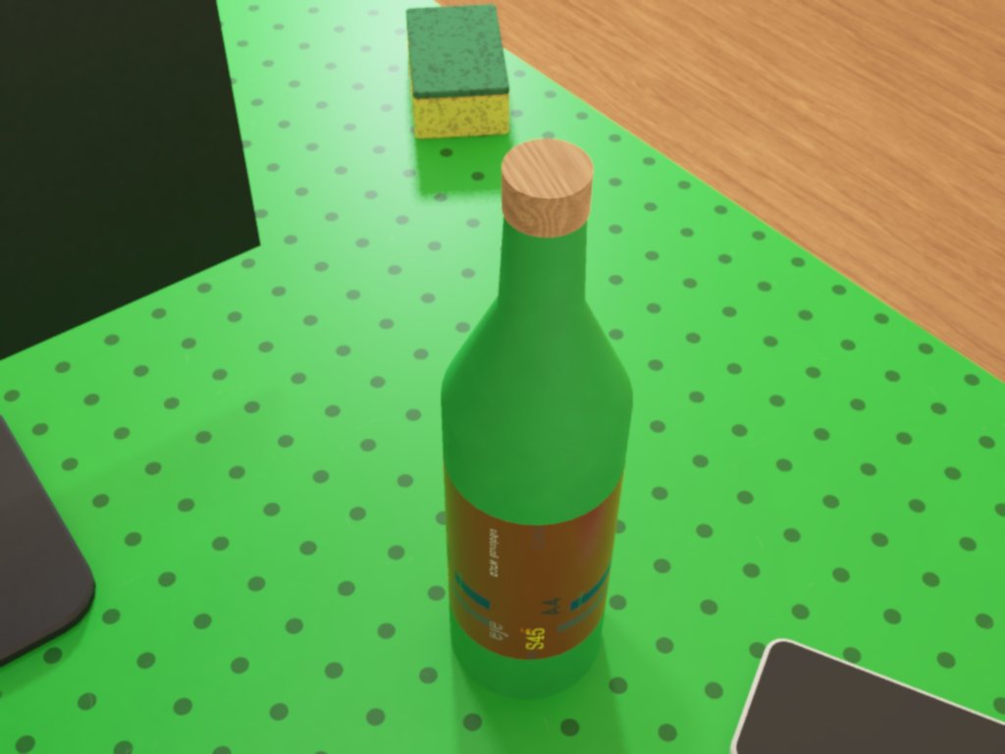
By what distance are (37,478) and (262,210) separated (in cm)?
24.3

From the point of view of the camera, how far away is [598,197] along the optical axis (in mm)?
863

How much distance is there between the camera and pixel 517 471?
19.15 inches

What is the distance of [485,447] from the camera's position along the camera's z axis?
487 millimetres

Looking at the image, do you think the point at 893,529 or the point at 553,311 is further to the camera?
the point at 893,529

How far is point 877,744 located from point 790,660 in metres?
0.056

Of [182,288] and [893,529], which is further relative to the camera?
[182,288]

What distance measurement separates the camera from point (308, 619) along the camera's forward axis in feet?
2.143

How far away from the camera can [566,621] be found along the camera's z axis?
57.7cm

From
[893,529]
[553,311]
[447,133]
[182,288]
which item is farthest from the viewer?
[447,133]

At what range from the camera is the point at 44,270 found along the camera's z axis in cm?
59.6

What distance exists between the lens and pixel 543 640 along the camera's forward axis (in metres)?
0.583

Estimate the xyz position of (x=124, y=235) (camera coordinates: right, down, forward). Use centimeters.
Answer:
(-17.9, -6.7, 61.0)

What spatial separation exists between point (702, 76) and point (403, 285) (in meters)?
1.361

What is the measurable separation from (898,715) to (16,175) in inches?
18.56

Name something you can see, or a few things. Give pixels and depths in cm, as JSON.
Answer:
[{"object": "sponge", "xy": [457, 71], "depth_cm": 88.5}]

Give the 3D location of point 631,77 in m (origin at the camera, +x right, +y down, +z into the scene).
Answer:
(0.204, -0.474, 2.042)

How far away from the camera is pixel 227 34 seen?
0.979 metres
